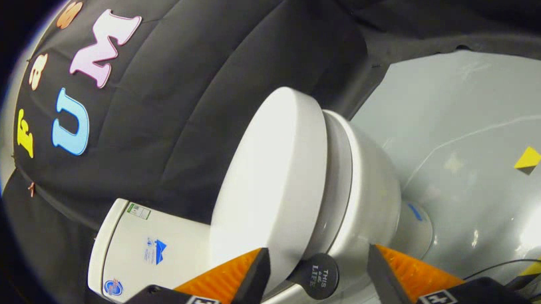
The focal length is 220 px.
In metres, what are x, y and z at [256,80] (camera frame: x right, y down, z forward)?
(-0.057, -0.281, 0.721)

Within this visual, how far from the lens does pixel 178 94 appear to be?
70.0cm

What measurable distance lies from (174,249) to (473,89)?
2.576ft

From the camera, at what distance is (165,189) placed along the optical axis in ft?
2.797

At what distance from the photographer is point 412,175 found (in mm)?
421

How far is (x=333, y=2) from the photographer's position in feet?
2.010

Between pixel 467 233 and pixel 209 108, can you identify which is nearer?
pixel 467 233

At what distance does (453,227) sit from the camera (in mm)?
270

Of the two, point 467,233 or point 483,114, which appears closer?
point 467,233

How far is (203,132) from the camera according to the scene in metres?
0.776

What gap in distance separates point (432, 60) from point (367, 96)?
33.3 centimetres

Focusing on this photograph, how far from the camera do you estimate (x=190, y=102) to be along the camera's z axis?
2.365ft

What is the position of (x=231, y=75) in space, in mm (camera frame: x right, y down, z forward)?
(-142, -297, 700)

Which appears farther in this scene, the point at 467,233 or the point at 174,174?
the point at 174,174

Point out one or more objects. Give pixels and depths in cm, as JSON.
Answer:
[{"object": "tank", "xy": [152, 247], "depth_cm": 36.1}, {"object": "black cloth wall", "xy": [186, 80], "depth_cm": 68.3}, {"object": "glossy grey floor", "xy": [485, 132], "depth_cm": 27.5}]

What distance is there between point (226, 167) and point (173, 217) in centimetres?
42.3

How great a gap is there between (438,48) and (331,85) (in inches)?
17.02

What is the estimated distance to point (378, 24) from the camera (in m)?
0.610
